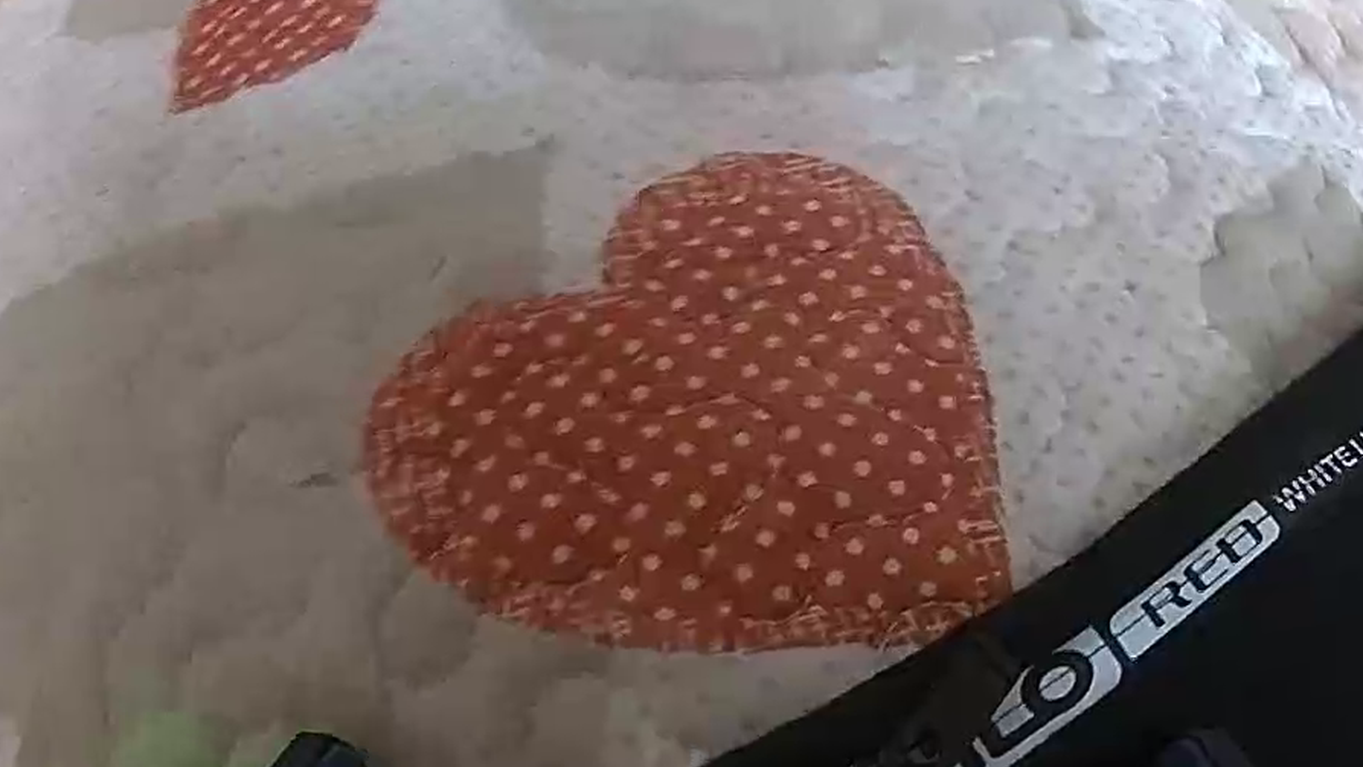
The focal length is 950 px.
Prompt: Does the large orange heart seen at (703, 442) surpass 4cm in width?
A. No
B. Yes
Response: B.

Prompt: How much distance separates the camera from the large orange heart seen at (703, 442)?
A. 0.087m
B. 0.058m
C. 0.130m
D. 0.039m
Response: C.

